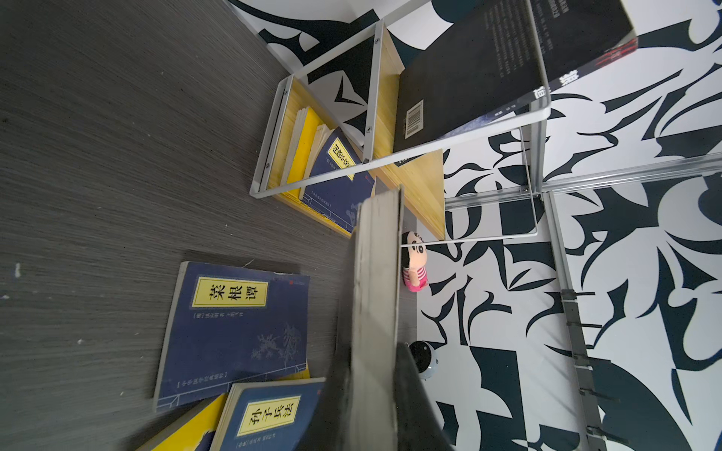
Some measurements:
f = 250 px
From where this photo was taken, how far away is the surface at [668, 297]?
25.3 in
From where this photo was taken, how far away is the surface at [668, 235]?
26.7 in
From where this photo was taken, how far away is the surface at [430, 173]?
17.7 in
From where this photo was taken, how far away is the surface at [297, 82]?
16.7 in
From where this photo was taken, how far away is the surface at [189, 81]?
12.3 in
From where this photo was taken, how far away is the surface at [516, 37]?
9.0 in
